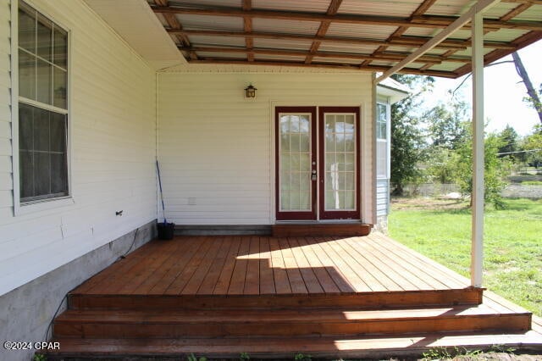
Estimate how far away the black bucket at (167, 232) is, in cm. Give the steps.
Opposite edges: (157, 230), (174, 230)
Actual size ~ 27.2 cm
Apparent size = 174 - 157 = 17 px
Focal length ~ 350 px
Depth = focal length * actual size / apparent size = 350 * 27.2 / 17 = 560.0 cm
